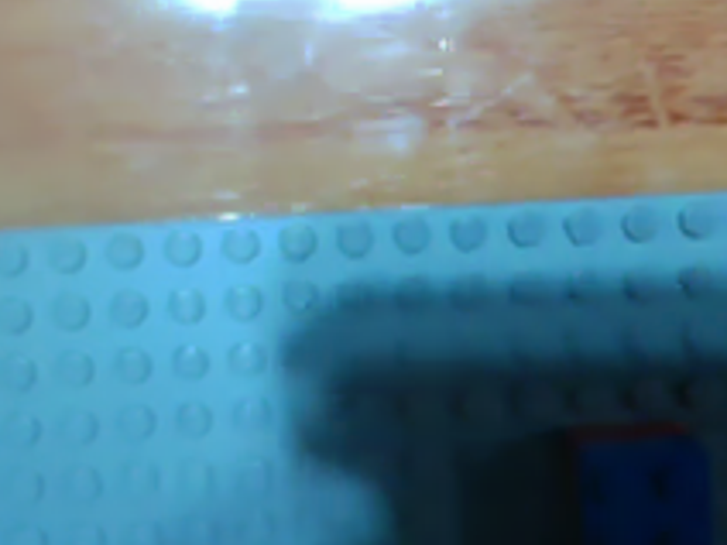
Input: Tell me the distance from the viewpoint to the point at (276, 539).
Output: Looks like 21.8 cm.
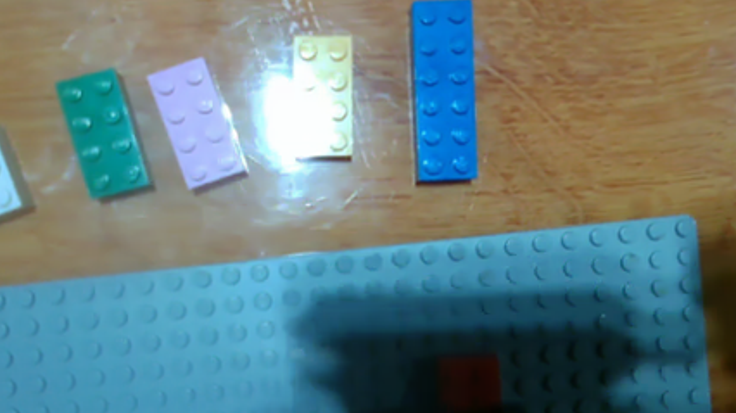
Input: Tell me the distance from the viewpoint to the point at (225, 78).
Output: Looks like 22.1 cm.
